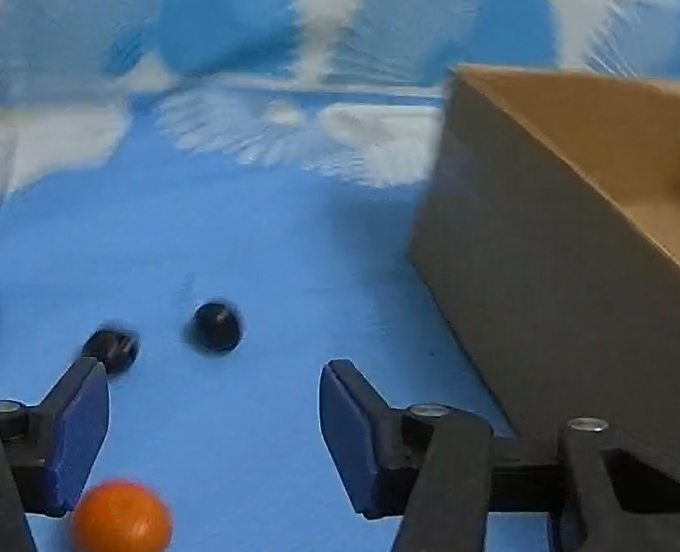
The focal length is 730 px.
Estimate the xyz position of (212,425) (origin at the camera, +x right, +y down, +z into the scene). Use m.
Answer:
(-0.059, 0.072, 0.341)

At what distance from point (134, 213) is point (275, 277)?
10.5 cm

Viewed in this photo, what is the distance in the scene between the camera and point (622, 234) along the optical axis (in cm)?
29.8

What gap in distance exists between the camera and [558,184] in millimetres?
338

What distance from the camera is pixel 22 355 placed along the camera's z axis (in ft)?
1.130

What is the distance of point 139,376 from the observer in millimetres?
355

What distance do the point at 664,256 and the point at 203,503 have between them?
0.217 m

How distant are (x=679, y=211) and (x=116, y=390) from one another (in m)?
0.450

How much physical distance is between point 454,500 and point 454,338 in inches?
13.93

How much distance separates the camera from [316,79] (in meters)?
0.635

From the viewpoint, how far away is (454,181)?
1.410 feet

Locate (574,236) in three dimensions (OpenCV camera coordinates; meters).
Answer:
(0.110, -0.016, 0.328)

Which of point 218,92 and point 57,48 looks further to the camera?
point 218,92

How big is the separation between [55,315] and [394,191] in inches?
10.79

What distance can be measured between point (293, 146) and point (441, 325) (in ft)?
0.703

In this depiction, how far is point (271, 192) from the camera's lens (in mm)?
516

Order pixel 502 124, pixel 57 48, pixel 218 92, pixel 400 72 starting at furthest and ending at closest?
1. pixel 400 72
2. pixel 218 92
3. pixel 57 48
4. pixel 502 124

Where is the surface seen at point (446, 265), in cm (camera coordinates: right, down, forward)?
(6.5, -0.6, 44.0)

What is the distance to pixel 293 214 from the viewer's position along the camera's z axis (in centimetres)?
50.1

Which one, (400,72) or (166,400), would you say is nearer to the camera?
(166,400)

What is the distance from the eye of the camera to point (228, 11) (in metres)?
0.579

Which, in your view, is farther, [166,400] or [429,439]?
[166,400]

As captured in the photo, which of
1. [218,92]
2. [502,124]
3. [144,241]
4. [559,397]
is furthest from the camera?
[218,92]
